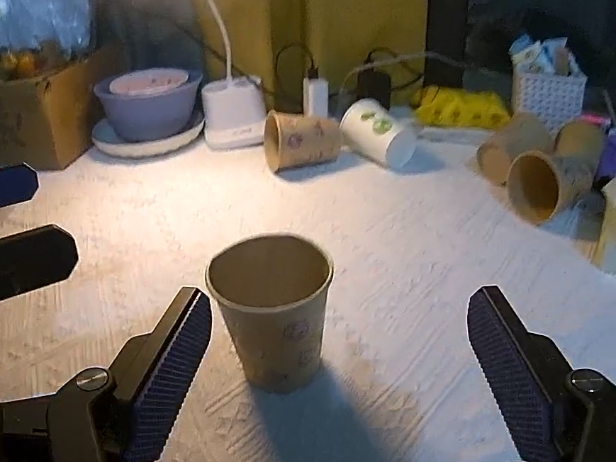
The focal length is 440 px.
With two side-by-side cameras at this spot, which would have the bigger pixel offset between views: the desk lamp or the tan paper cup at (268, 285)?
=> the tan paper cup
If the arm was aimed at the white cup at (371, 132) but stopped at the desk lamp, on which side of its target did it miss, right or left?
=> left
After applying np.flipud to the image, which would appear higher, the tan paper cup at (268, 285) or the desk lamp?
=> the tan paper cup
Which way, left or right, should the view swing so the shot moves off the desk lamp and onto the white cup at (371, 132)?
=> right
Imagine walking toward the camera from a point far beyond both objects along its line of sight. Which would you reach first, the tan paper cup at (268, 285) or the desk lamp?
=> the desk lamp
